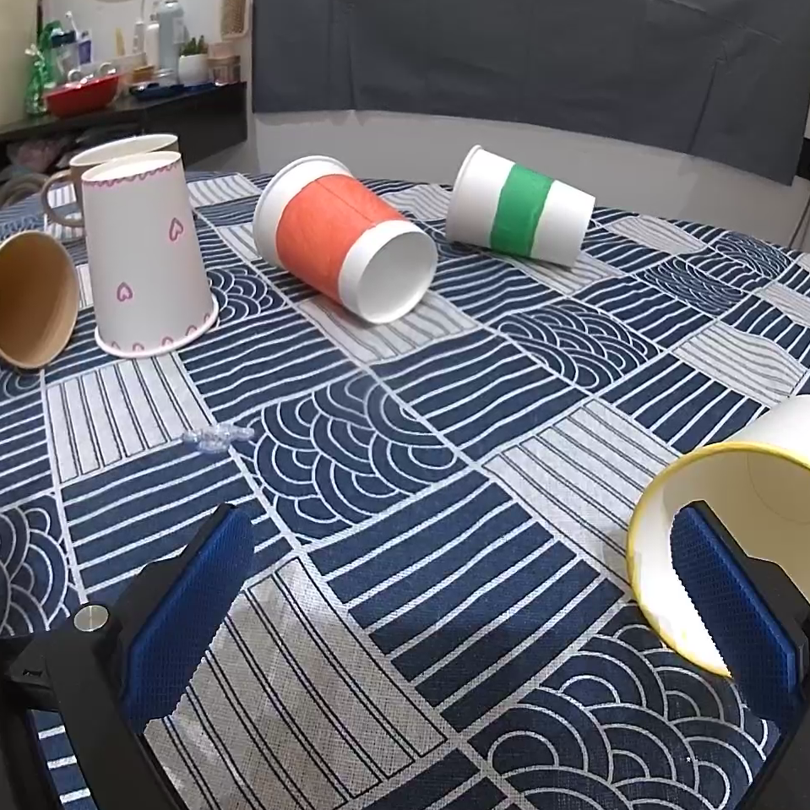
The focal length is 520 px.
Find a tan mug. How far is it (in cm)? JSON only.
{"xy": [135, 145], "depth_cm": 37.2}
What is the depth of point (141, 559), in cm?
14.0
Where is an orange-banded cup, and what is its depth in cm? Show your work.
Pixel: (323, 225)
Edges: (315, 288), (373, 194)
Size in pixels = sqrt((373 - 315)^2 + (288 - 194)^2) = 110 px
Physical size ≈ 5.8 cm
Distance = focal length * physical size / size in pixels = 520 * 5.8 / 110 = 27.4 cm
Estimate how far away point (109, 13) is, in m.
0.806
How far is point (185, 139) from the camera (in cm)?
81.7
